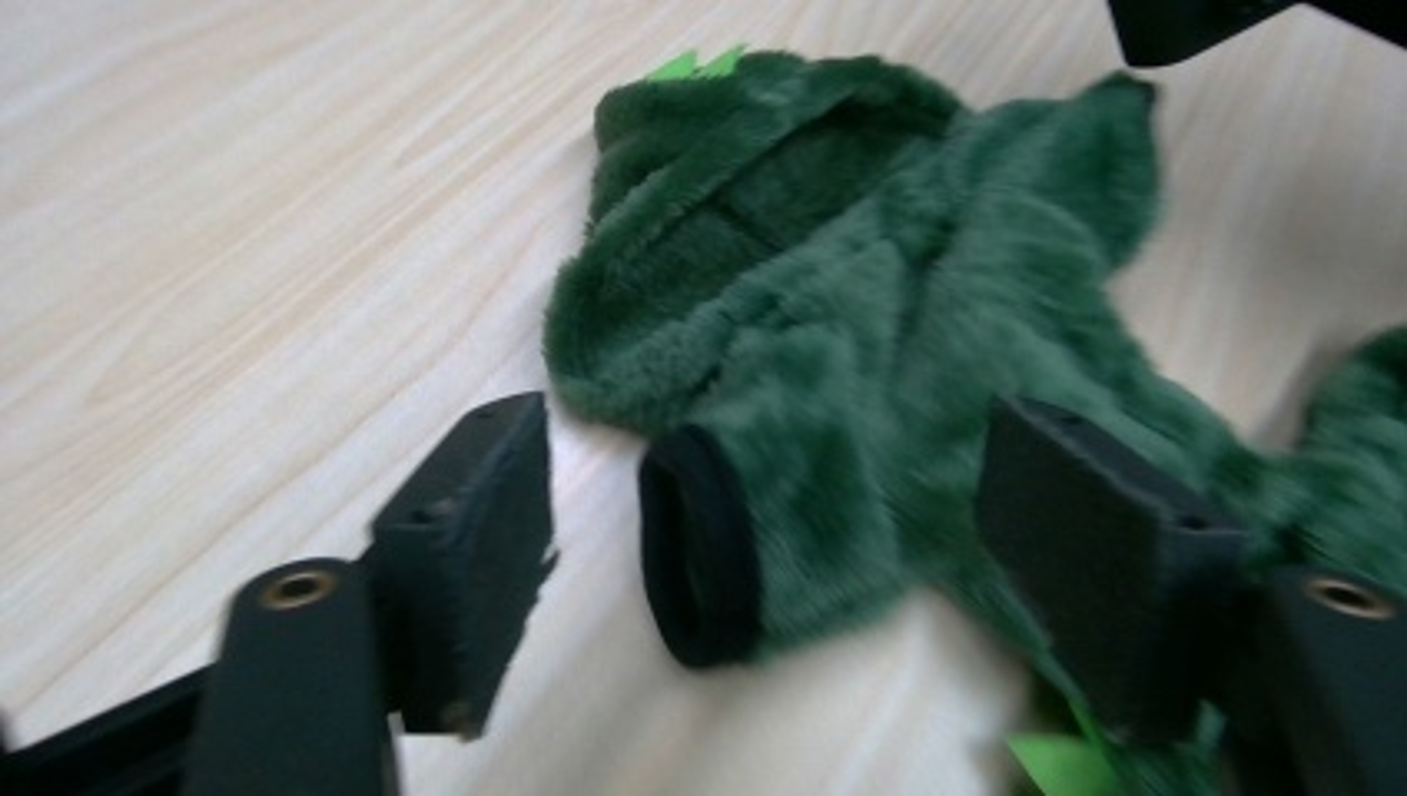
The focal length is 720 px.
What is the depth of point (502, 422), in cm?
8.9
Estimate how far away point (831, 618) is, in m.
0.148
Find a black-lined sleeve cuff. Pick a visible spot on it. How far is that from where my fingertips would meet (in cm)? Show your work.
Where the fingertips would meet: pixel (765, 446), depth ~ 11.4 cm
Black-lined sleeve cuff: pixel (698, 552), depth ~ 13.7 cm
Ahead = object depth - fingertip depth = 13.7 - 11.4 = 2.3 cm
Right of the fingertips ~ -1.1 cm
Down from the fingertips ~ 2.2 cm
Total distance = sqrt(ahead**2 + right**2 + down**2) = sqrt(2.3**2 + (-1.1)**2 + 2.2**2) = 3.4 cm
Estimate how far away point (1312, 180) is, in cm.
25.8
